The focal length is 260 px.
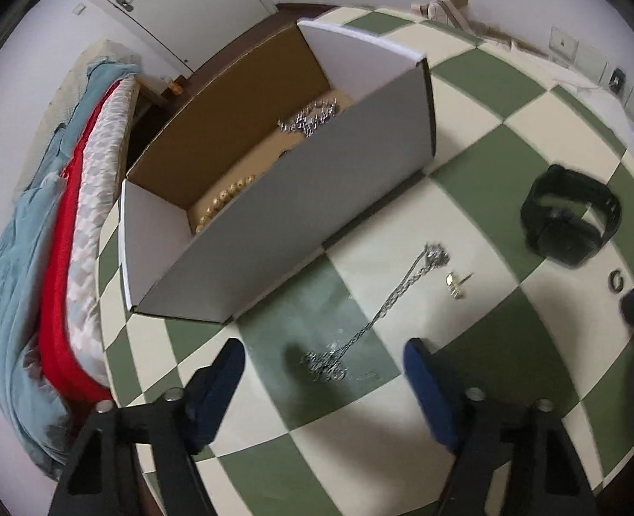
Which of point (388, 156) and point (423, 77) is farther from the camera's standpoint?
point (388, 156)

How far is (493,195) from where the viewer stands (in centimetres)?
12.0

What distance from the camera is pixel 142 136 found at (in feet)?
5.06

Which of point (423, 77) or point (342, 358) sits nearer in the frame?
point (423, 77)

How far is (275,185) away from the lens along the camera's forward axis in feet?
0.32

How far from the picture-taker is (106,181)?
48.4 centimetres

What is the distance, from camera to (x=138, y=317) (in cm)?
21.7

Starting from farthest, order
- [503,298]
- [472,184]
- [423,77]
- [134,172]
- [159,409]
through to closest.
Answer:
[134,172]
[472,184]
[503,298]
[423,77]
[159,409]

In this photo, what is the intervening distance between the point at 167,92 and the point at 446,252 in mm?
2304

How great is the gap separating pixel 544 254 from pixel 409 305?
81 mm

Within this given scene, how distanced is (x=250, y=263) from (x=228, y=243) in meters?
0.02

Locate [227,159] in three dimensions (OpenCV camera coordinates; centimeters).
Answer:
(-7.5, -8.3, 19.9)

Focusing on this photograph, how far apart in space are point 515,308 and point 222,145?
0.742 feet

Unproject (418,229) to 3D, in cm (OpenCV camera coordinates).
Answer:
(5.5, -1.6, 13.3)

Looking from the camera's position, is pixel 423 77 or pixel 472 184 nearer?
pixel 423 77

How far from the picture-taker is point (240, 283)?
14.0 centimetres

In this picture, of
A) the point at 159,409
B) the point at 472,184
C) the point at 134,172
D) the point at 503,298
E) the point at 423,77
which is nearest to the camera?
the point at 159,409

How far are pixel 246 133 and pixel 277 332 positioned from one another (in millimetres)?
154

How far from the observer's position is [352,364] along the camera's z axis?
12.8cm

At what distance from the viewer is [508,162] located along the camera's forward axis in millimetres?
120

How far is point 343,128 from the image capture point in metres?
0.09

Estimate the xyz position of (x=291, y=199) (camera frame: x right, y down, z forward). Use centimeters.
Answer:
(-1.1, -2.5, 11.0)

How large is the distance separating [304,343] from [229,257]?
0.208 feet
